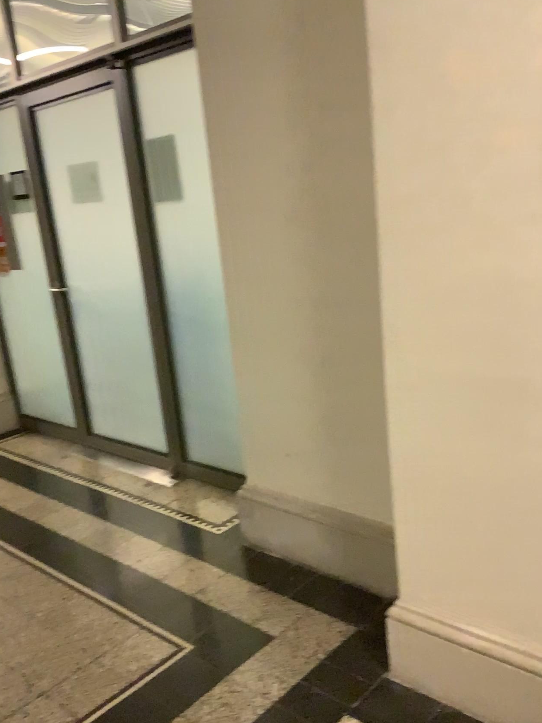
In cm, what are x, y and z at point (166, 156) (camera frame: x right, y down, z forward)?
(-51, -99, 333)

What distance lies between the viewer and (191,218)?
333cm

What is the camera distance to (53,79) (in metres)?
3.69

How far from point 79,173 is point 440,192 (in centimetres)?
271

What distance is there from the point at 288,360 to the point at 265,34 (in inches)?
44.9

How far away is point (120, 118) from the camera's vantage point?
3.47 metres

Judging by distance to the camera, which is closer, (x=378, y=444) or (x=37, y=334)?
(x=378, y=444)

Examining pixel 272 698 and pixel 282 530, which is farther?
pixel 282 530

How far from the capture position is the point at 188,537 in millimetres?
3103

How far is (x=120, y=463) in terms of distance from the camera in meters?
4.04

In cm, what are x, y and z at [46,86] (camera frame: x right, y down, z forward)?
(-122, -150, 374)

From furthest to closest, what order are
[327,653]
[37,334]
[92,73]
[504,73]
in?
[37,334], [92,73], [327,653], [504,73]

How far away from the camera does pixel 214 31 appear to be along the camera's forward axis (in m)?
2.44

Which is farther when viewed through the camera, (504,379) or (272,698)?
(272,698)

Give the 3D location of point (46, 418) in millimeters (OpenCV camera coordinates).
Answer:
(-1595, 404, 4850)

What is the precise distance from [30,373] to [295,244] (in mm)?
2896

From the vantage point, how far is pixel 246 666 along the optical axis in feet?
7.25

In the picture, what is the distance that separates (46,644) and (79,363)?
2.28 meters

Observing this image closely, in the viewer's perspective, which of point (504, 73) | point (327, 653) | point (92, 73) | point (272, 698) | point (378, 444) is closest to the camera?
point (504, 73)

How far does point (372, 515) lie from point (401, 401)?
2.58ft

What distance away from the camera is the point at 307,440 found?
8.93 ft

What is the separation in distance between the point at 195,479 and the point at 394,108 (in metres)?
2.47

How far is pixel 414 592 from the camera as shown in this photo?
1.99 metres
